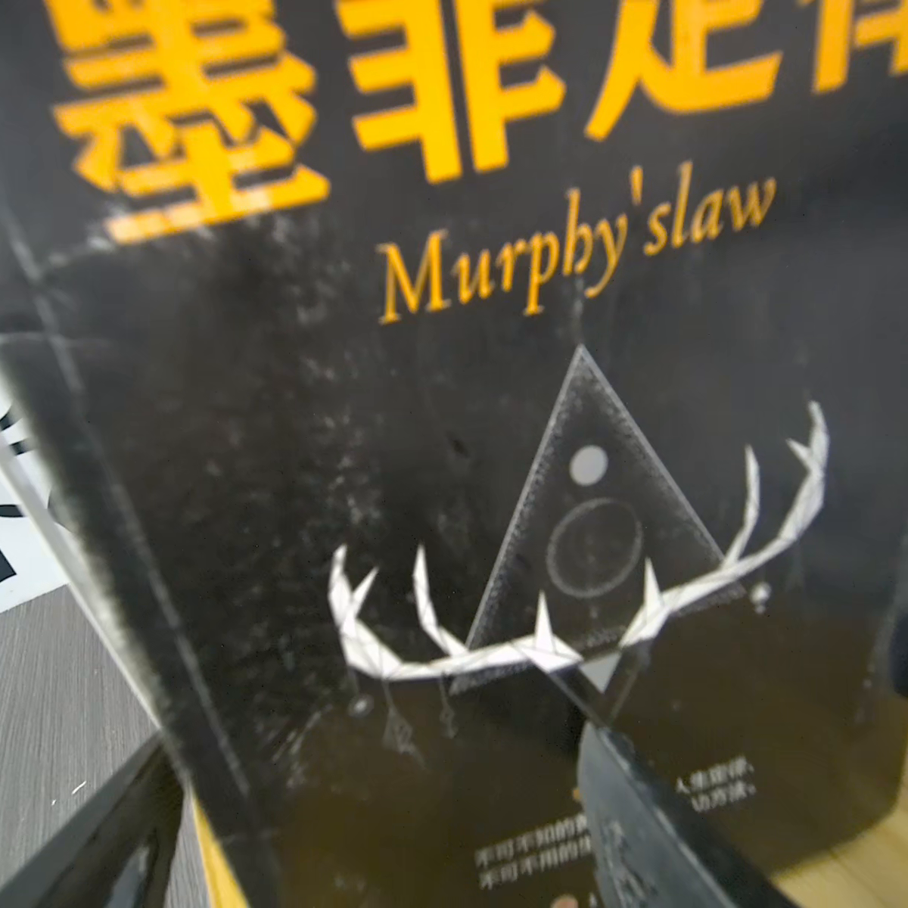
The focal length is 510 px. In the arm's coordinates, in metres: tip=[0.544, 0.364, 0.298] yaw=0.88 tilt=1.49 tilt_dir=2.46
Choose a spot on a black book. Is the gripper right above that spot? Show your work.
Black book: pixel (396, 473)
Going straight down, the gripper lands at: (379, 749)
Error right in the picture ≈ 0.008 m
Error up in the picture ≈ 0.008 m
Picture right, in the arm's axes = (cos(yaw), sin(yaw)) = (cos(0.88), sin(0.88)) = (0.637, 0.771)
Picture up, in the arm's axes = (-sin(yaw), cos(yaw)) = (-0.771, 0.637)
Move = error right × picture right + error up × picture up = 0.008 × (0.637, 0.771) + 0.008 × (-0.771, 0.637) = (-0.001, 0.011) m
New position = tip + move = (0.544, 0.364) + (-0.001, 0.011) = (0.543, 0.375) m
Distance to move = √((-0.001)² + 0.011²) = 0.011 m
Lined up (within 0.02 m)? 0.011 < 0.02, so yes
